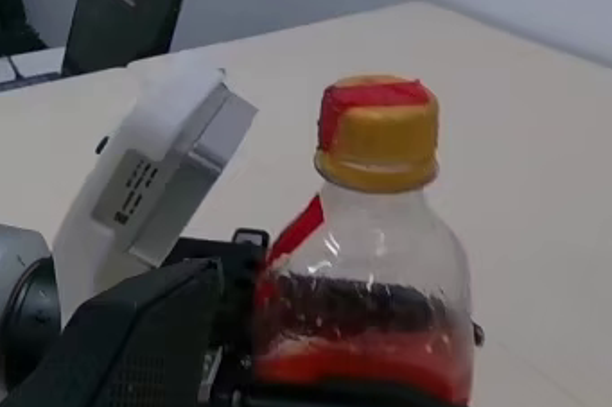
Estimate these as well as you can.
Prompt: Turn the image upside down: which of the bottle seen at (365, 287) or the cap seen at (377, 117) would now appear lower?
[A] the cap
[B] the bottle
Response: [A]

Prompt: Discarding the one that sits higher in the picture, which of the cap seen at (377, 117) or the bottle seen at (365, 287) is kept?
[A] the cap
[B] the bottle
Response: [B]

